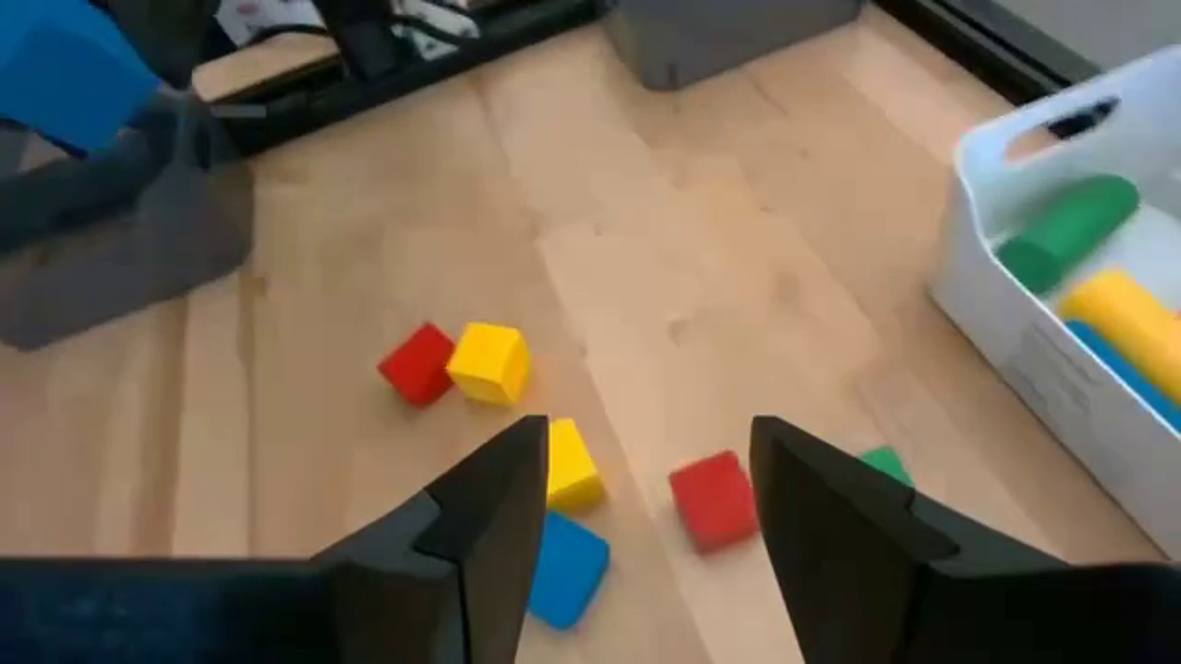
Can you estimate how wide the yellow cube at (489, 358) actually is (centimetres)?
3.8 cm
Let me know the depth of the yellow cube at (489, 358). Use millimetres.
296 mm
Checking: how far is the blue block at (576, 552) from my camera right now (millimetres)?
245 mm
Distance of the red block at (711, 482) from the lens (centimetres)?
24.1 cm
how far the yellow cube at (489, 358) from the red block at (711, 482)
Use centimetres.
12.3 cm
